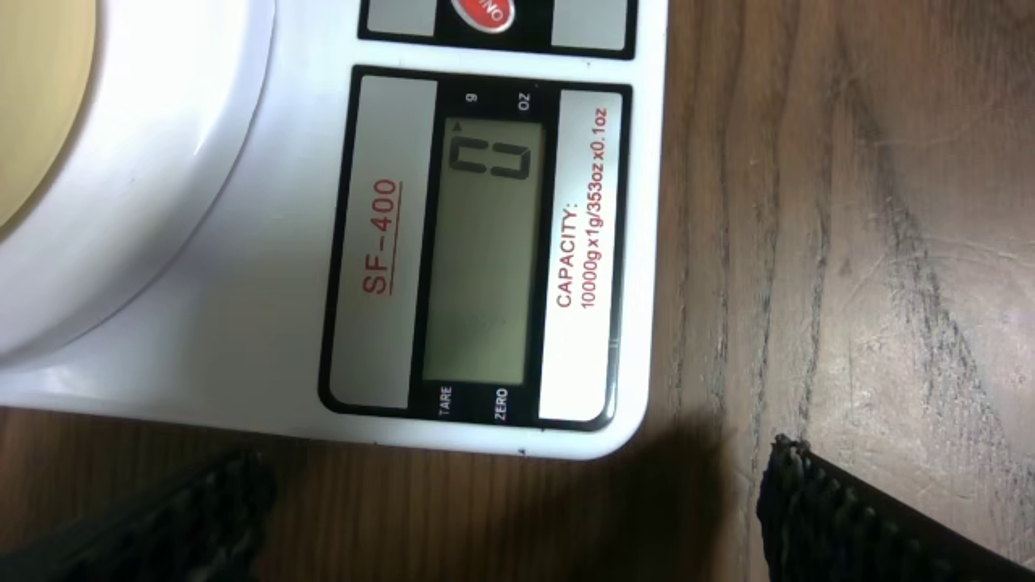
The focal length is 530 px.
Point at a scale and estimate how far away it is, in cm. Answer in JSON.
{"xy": [647, 193], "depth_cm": 10.4}
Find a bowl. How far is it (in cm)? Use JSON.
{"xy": [49, 146], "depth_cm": 8.8}
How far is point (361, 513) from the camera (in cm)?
11.9
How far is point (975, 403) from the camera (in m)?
0.107
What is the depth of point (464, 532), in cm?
11.6
